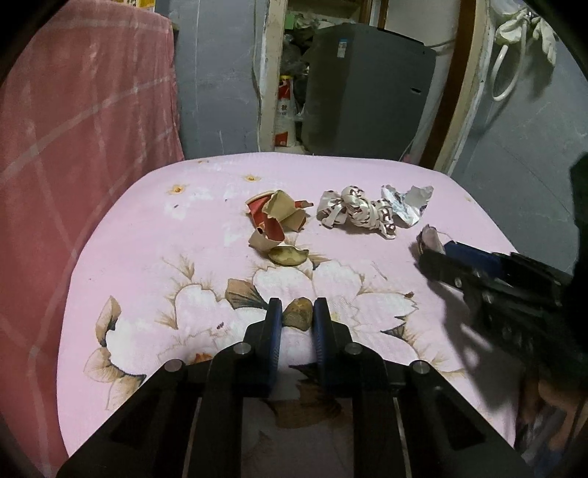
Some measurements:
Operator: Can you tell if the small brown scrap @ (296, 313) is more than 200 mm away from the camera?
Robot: no
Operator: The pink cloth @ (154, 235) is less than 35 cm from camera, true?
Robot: yes
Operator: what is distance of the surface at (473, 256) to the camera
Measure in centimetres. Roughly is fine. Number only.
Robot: 13
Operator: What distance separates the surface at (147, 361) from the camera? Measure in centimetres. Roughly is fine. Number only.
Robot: 8
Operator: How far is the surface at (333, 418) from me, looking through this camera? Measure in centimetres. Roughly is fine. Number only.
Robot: 8
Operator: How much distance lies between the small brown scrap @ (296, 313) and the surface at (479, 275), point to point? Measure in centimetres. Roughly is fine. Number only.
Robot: 11
